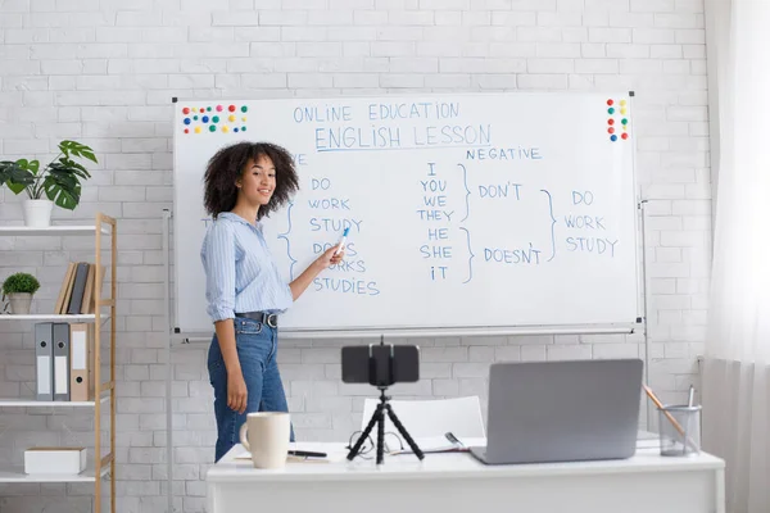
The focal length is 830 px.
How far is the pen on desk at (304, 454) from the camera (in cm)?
177.5
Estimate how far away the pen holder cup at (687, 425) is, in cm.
172.9
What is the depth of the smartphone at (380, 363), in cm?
170.4
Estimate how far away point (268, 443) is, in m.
1.652
